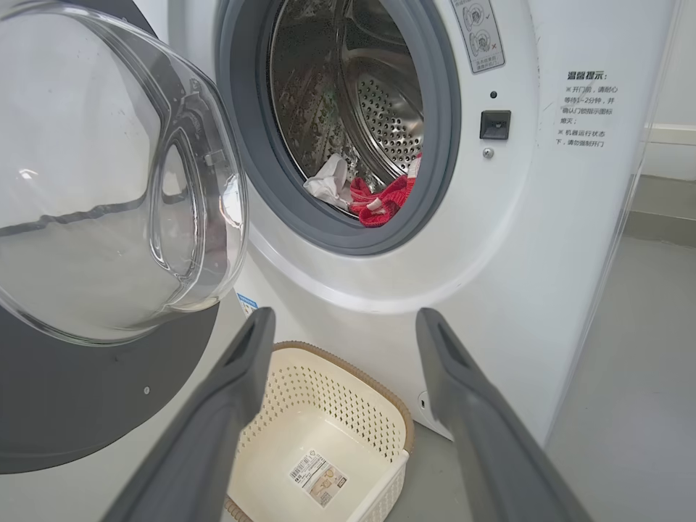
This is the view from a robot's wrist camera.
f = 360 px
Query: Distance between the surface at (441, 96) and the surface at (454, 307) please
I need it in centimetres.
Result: 20.6
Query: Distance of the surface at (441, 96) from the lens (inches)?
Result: 12.4
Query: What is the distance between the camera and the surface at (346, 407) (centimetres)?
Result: 57.1
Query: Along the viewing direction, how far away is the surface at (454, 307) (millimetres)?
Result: 389
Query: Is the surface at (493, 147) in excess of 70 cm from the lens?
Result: no
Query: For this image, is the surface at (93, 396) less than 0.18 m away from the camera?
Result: no
